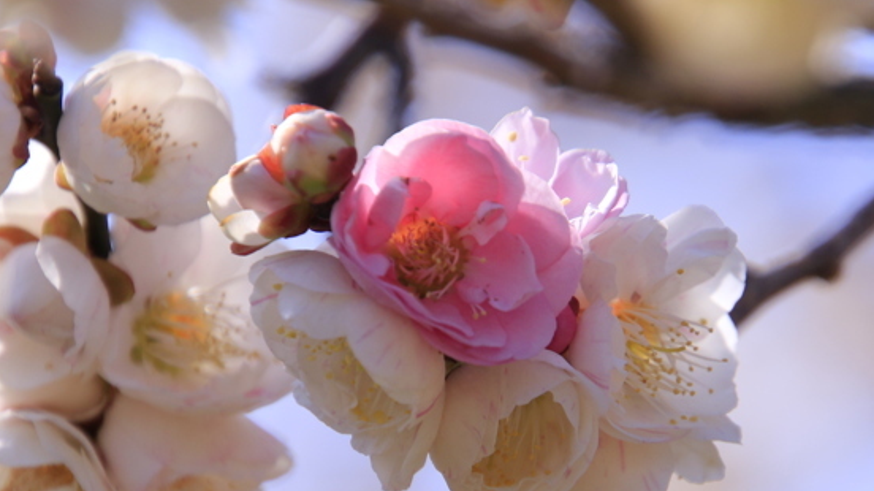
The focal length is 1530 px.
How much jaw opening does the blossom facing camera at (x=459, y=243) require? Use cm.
Around 2.2 cm
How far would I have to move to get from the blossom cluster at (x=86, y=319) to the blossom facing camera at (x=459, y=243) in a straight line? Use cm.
Around 3.6 cm
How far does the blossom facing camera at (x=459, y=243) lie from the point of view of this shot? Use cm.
Around 13.8 cm
